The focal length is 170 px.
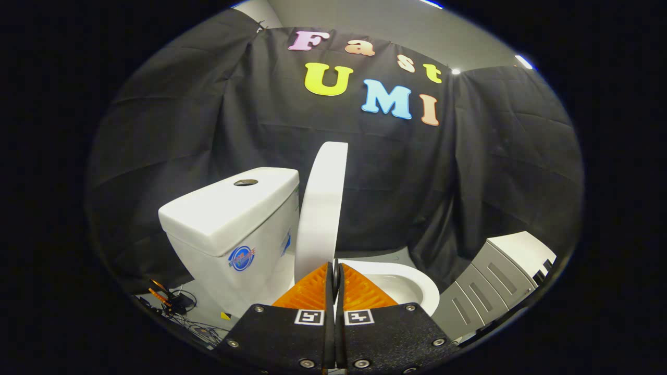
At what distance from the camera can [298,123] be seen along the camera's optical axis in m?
0.899

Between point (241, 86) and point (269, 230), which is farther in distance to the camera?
point (241, 86)

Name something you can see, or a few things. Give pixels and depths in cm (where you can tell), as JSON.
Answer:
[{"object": "white cistern", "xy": [229, 218], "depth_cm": 14.7}, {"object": "open bowl", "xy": [411, 286], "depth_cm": 41.4}, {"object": "toilet lid", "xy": [322, 209]}, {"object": "grey cabinet", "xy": [495, 282]}]

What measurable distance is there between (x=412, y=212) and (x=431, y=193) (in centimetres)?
23.0

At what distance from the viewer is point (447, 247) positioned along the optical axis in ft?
3.250

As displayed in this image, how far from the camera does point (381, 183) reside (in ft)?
3.514

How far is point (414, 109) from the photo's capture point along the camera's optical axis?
1.015 meters

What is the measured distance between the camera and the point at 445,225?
103.6 centimetres

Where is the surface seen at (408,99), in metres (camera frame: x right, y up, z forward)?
(0.520, 0.801, 0.996)

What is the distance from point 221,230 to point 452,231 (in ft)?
4.290

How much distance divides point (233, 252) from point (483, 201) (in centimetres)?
124.0

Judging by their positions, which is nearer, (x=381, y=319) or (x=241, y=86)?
(x=381, y=319)

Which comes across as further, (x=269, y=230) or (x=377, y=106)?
(x=377, y=106)

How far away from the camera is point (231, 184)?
0.248 metres

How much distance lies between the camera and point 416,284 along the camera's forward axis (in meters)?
0.403

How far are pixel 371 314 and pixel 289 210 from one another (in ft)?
1.007

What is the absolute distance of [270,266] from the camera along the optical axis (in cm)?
24.7

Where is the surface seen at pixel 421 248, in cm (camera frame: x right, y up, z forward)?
(63.3, -46.7, 112.7)
